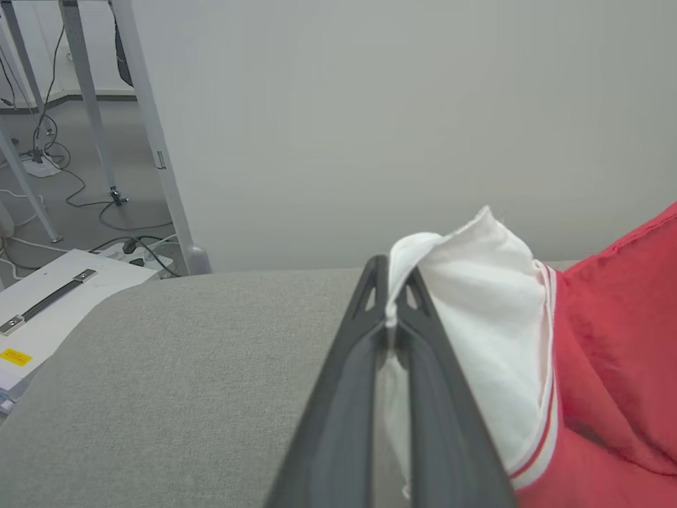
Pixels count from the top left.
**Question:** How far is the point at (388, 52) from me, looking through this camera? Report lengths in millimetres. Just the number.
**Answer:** 505

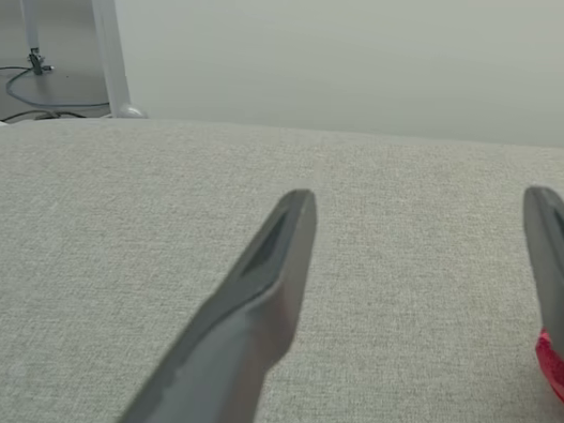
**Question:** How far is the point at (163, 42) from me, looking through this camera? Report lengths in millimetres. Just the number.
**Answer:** 657

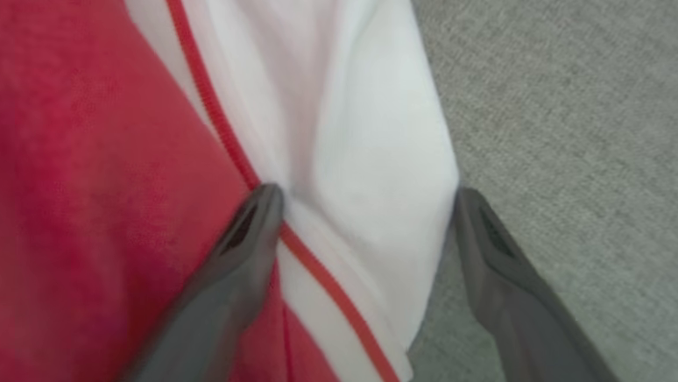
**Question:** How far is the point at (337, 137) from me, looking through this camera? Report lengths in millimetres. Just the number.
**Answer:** 95

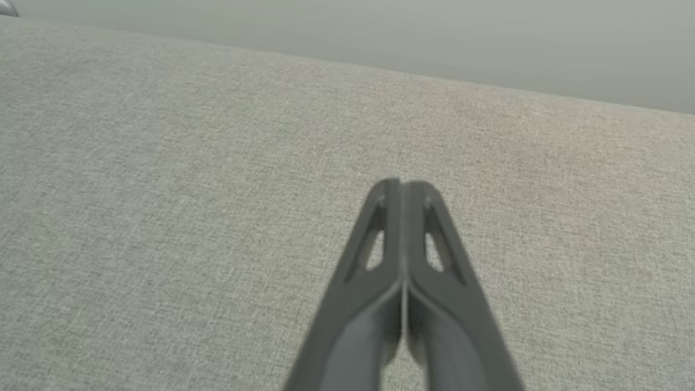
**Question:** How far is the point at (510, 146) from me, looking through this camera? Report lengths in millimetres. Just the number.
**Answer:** 346

